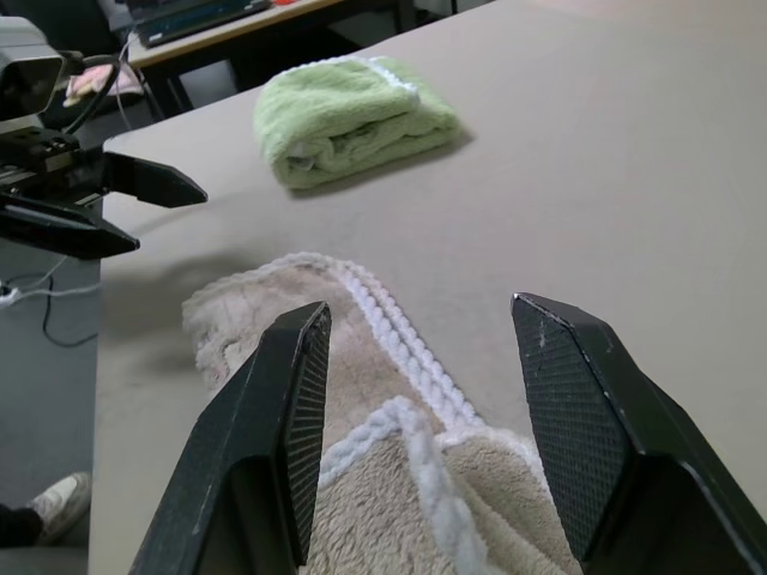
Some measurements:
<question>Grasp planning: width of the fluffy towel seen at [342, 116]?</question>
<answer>147 mm</answer>
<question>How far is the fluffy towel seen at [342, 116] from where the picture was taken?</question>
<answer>369 mm</answer>
